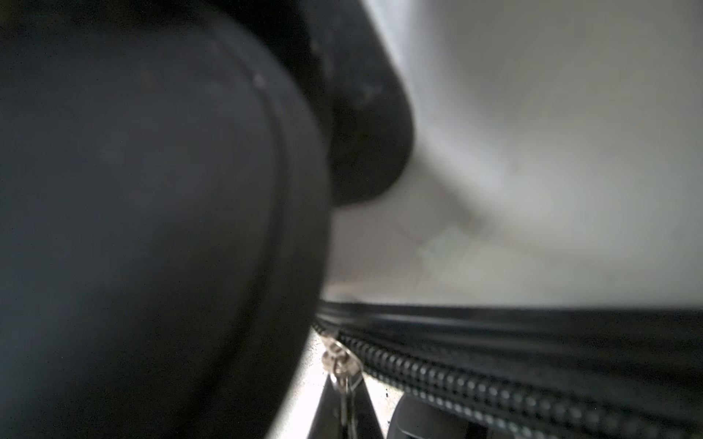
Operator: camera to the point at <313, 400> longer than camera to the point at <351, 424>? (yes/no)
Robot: Yes.
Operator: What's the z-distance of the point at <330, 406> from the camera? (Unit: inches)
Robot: 2.7
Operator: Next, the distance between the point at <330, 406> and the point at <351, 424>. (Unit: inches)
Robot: 0.3
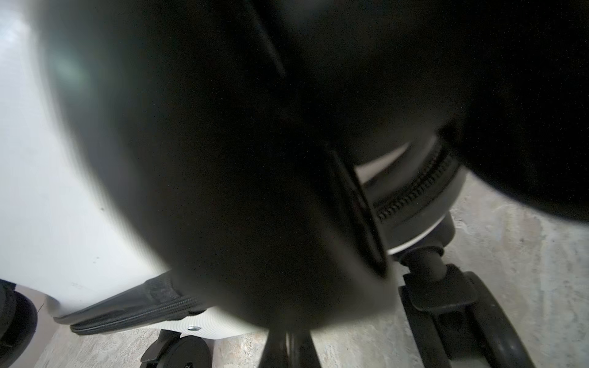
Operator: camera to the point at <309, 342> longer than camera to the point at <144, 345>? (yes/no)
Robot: No.
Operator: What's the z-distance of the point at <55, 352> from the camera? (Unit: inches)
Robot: 18.6
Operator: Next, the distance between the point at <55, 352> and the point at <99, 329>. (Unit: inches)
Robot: 22.1
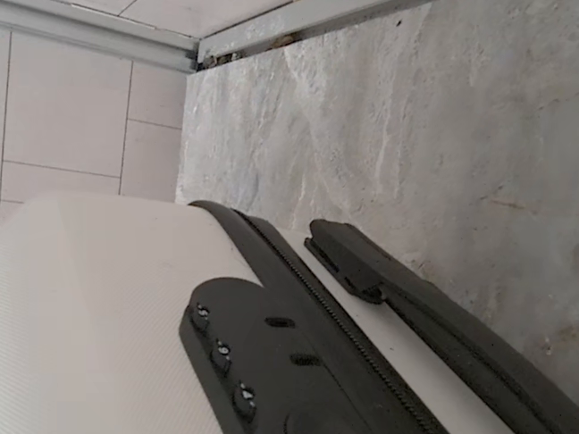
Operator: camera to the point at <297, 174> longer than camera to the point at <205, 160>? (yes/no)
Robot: No.
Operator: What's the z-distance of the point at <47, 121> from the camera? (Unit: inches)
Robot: 25.5
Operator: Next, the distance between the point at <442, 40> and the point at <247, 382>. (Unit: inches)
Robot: 9.4
